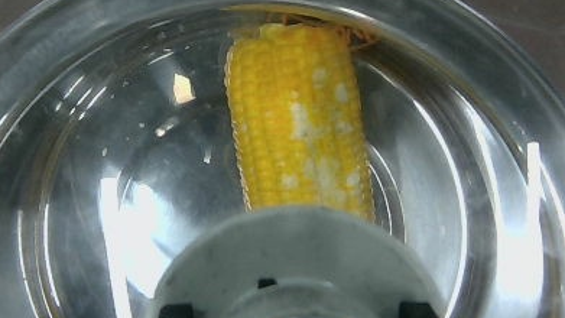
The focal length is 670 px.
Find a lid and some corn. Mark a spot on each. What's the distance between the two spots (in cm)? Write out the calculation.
Lid: pixel (35, 155), depth ~ 27.1 cm
Corn: pixel (292, 87), depth ~ 24.7 cm
Offset in the image plane ~ 10.6 cm
Depth offset = 27.1 - 24.7 = 2.4 cm
Straight-line distance = sqrt(offset in the image plane**2 + depth offset**2) = sqrt(10.6**2 + 2.4**2) = 10.9 cm
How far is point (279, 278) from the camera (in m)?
0.148
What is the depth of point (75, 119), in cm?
28.1
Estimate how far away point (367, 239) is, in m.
0.155
